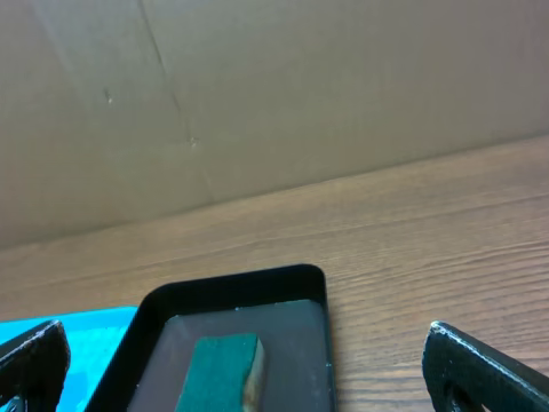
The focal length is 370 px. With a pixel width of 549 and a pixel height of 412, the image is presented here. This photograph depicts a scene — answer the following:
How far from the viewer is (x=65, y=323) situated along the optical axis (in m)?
0.422

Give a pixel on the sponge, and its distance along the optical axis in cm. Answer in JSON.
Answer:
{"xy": [222, 366], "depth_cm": 28.5}

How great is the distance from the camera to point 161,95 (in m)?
0.565

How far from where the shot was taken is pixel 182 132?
0.595 meters

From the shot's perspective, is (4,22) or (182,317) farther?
(4,22)

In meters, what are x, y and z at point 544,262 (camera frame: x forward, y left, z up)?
(0.355, -0.244, -0.051)

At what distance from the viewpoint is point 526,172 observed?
0.504m

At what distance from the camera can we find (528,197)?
0.453 meters

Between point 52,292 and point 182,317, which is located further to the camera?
point 52,292

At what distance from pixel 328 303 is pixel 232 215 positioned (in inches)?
10.62

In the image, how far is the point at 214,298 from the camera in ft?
1.269

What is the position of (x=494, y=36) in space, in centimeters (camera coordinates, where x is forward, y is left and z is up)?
(52.6, -29.8, 23.1)

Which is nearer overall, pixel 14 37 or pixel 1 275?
pixel 14 37

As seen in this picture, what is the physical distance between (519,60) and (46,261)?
80.0 cm

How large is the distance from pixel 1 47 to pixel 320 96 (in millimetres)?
493

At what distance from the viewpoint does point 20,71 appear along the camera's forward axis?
545mm

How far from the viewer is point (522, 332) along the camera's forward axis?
11.66 inches

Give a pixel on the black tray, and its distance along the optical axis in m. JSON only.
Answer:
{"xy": [223, 285], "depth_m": 0.380}

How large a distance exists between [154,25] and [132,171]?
24.1cm
